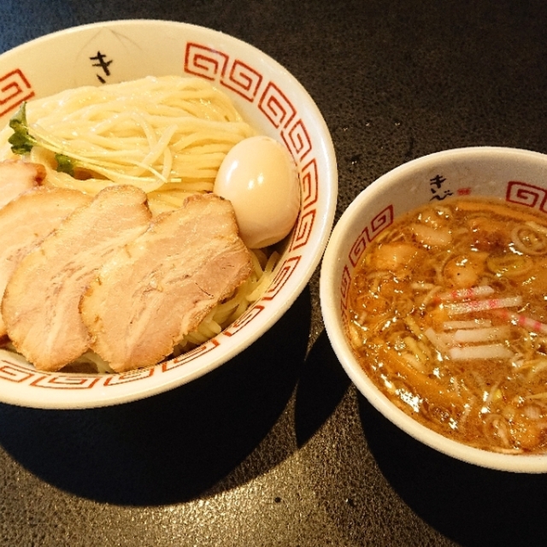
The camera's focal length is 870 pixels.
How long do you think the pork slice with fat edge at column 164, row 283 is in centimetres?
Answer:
8.1 cm
